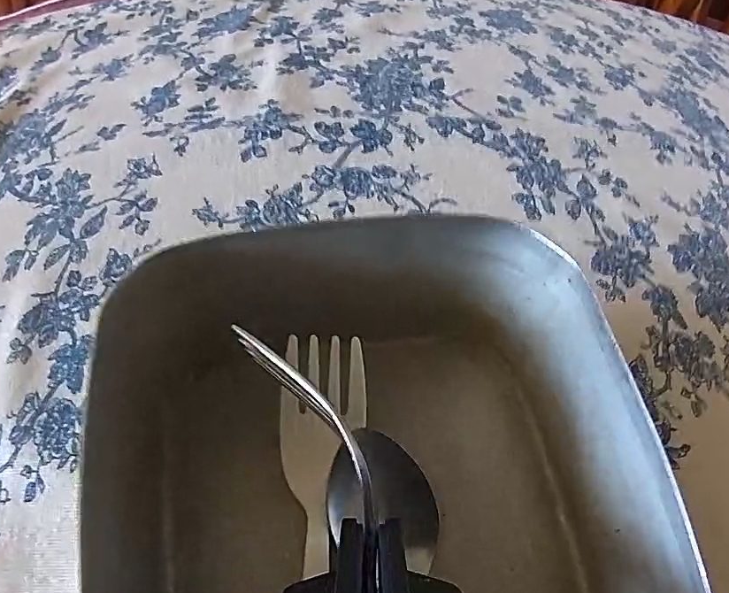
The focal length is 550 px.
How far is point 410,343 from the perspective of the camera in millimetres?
176

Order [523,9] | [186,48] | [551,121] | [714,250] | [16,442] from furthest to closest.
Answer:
[523,9]
[186,48]
[551,121]
[714,250]
[16,442]

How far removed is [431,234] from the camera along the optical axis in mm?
148

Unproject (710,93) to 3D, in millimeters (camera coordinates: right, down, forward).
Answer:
(296, -194, 385)

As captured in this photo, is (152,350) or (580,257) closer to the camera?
(152,350)

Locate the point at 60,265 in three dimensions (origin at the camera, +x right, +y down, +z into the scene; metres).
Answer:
(-0.129, -0.018, 0.207)

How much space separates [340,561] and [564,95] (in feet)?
1.07

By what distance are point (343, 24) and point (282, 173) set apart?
207mm

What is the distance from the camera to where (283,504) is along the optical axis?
0.470ft

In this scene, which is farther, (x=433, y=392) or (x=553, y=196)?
(x=553, y=196)

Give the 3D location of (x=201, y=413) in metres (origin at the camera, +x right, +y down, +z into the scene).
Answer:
(-0.050, 0.035, 0.158)

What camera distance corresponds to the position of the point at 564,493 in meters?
0.15

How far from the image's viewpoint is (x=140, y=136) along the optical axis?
269mm

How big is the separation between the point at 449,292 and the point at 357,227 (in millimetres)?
35

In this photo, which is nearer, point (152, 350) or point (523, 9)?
point (152, 350)

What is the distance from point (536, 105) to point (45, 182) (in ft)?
0.92

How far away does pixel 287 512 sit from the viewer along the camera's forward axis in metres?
0.14

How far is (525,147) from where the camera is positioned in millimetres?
272

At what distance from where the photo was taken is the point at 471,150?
26.5 centimetres

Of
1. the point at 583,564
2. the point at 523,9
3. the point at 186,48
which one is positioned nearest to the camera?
the point at 583,564

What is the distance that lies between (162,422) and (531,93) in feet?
0.96

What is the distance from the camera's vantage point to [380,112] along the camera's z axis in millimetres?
286

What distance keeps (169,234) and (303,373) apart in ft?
0.33
